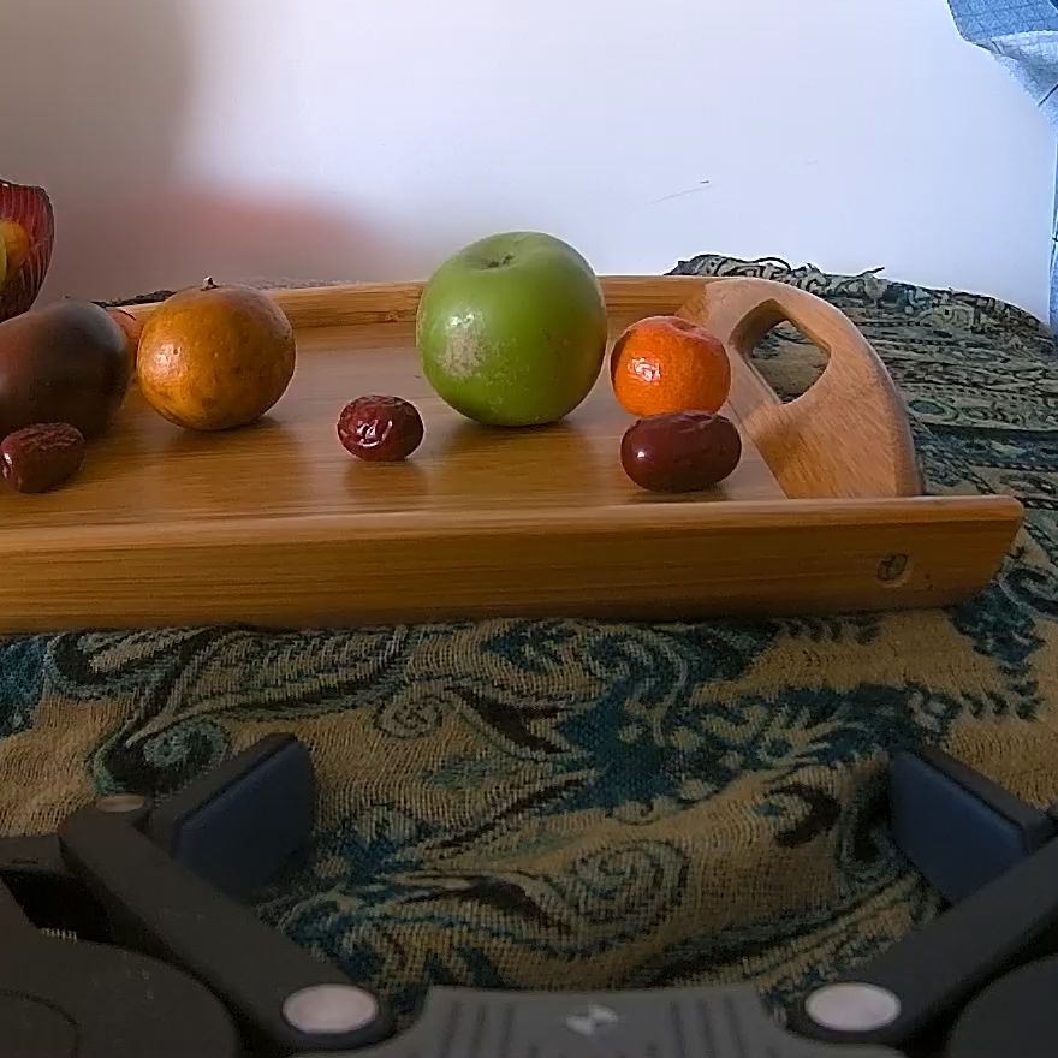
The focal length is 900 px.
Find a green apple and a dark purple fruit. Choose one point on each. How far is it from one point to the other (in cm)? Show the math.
Green apple: at (516, 310), depth ≈ 24.9 cm
Dark purple fruit: at (682, 451), depth ≈ 22.6 cm
Difference in the image plane ≈ 6.1 cm
Depth difference = 24.9 - 22.6 = 2.3 cm
Total distance = √(difference in the image plane² + depth difference²) = √(6.1² + 2.3²) = 6.5 cm
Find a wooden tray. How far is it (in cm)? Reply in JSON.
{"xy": [261, 522], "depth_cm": 17.9}
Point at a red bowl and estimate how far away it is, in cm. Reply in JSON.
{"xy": [35, 212], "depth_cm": 49.0}
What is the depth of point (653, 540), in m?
0.180
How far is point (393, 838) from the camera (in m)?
0.143
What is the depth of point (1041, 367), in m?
0.410
